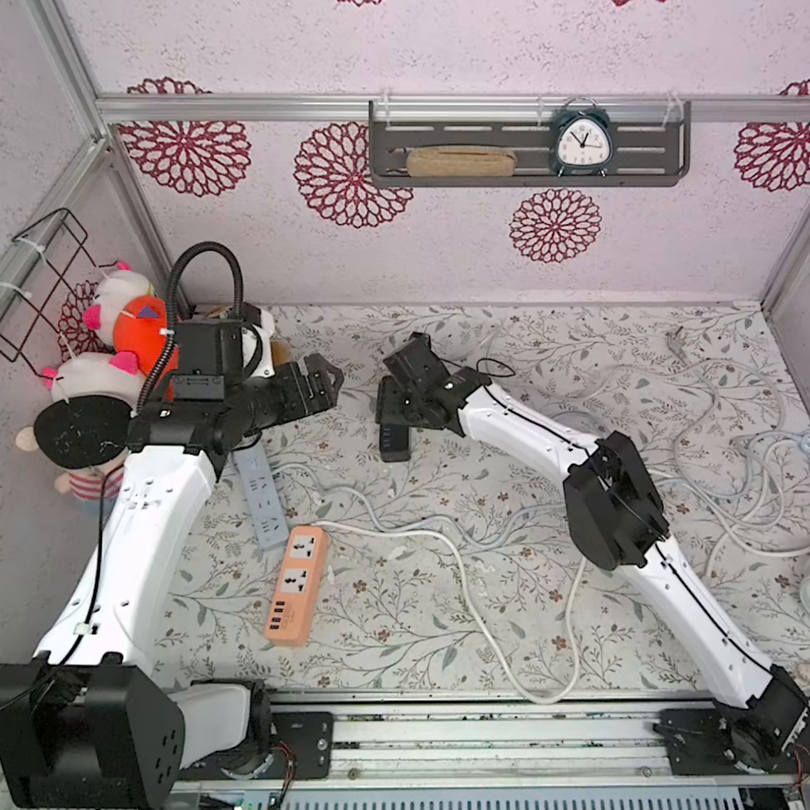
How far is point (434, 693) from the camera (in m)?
0.808
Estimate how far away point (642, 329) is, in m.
1.212
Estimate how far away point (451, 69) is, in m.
0.920
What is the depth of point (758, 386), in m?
1.118
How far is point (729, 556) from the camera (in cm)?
91.7
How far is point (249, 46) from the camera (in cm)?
89.1
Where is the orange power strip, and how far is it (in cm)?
(291, 612), 83.0 cm
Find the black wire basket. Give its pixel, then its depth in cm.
(50, 269), 81.2 cm
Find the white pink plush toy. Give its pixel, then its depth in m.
(121, 288), 0.971 m
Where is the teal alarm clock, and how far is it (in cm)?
(582, 141), 91.5 cm
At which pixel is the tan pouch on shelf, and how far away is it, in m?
(426, 161), 0.901 m
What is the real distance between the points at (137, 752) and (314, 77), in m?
0.864
